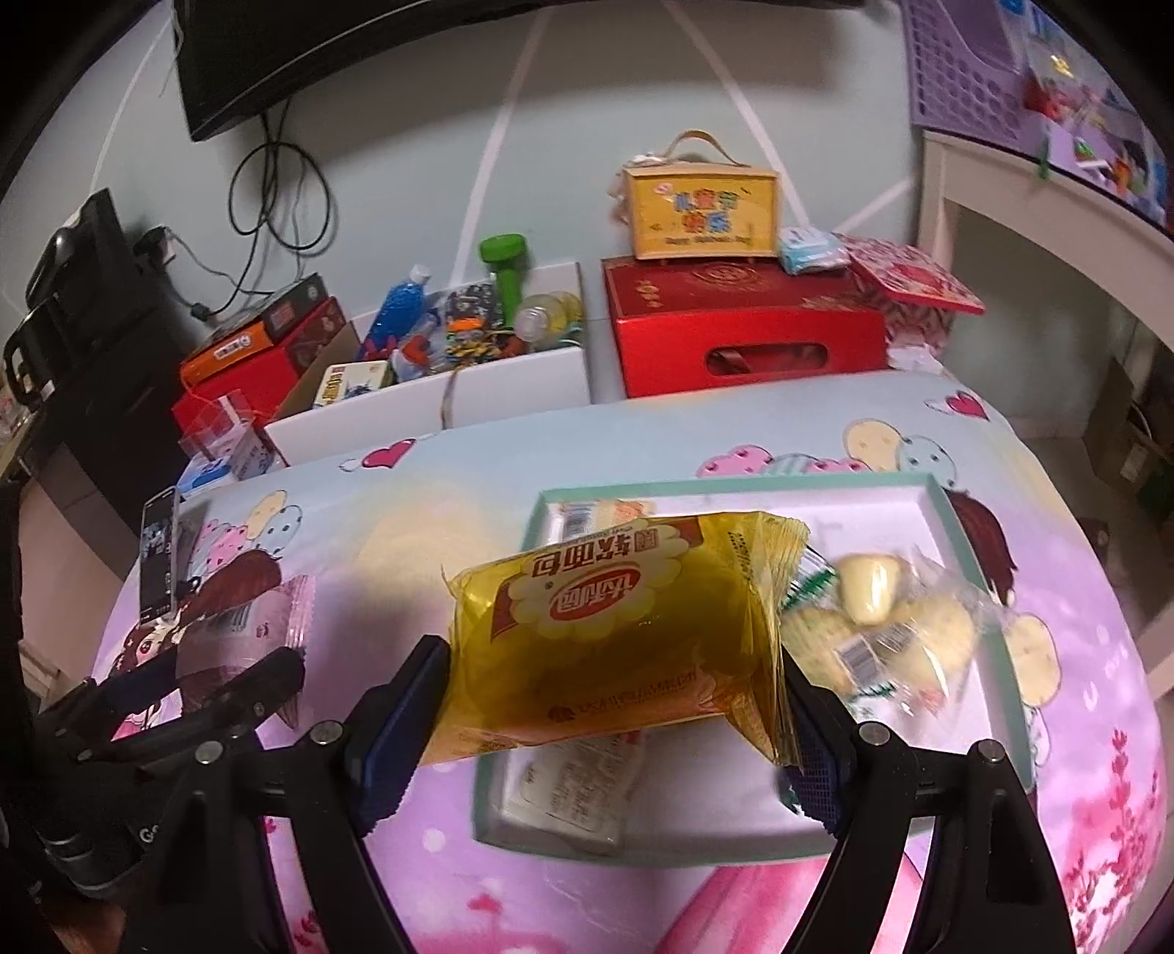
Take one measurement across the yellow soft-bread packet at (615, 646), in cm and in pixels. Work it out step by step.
Physical span ≈ 4.9 cm
Edges: (615, 526), (615, 734)
Apparent span = 734 - 526 = 208 px
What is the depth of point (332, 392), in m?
0.531
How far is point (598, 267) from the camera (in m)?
0.634
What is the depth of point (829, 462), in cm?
32.3
